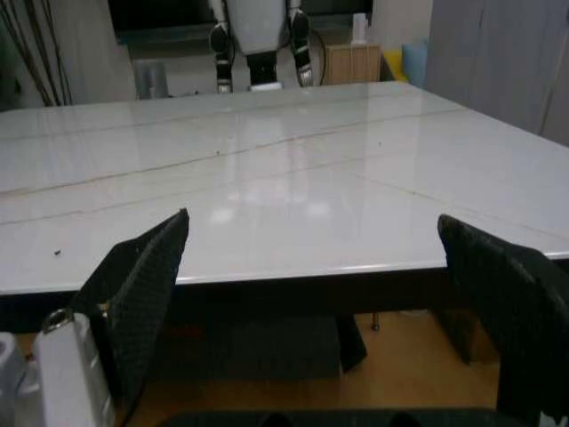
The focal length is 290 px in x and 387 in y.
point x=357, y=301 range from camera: 25.2 centimetres
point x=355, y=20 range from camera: 219.8 centimetres
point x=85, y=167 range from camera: 46.5 centimetres
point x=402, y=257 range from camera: 23.7 centimetres
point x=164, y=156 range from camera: 48.3 centimetres
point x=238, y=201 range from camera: 33.5 centimetres
